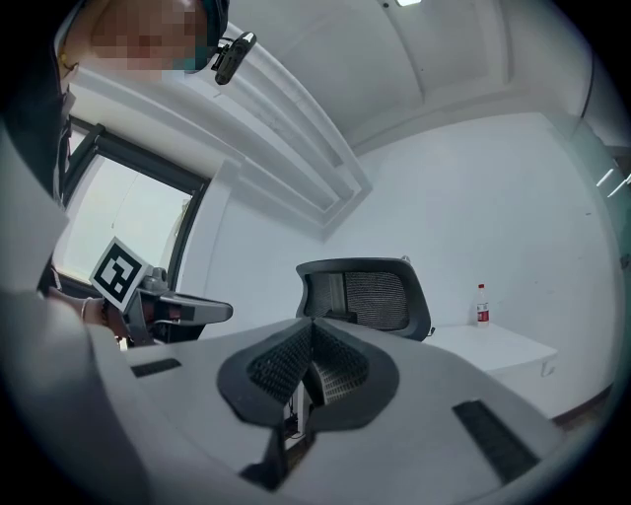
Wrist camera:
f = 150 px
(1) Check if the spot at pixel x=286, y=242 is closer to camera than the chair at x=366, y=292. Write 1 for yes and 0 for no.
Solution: 0
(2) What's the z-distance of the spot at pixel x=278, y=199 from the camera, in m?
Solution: 1.071 metres
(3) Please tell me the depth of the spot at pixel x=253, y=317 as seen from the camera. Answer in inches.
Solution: 29.9 inches
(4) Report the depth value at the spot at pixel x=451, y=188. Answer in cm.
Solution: 82.6 centimetres
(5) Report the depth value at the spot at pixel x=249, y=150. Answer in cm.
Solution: 88.2 centimetres
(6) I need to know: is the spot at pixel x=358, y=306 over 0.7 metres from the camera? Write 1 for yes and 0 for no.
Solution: 0
